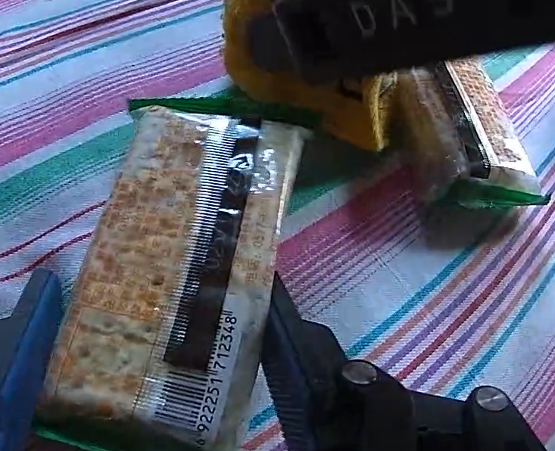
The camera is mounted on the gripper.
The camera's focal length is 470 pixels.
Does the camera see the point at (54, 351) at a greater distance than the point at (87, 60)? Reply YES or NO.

NO

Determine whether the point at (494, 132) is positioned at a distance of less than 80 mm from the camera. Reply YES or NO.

NO

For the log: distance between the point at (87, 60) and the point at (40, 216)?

74 mm

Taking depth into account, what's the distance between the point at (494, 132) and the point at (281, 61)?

87 mm

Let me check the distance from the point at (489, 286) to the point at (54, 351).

135 mm

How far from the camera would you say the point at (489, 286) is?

150 mm

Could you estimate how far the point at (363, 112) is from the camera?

147 mm

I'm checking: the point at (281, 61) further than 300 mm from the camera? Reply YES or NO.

NO

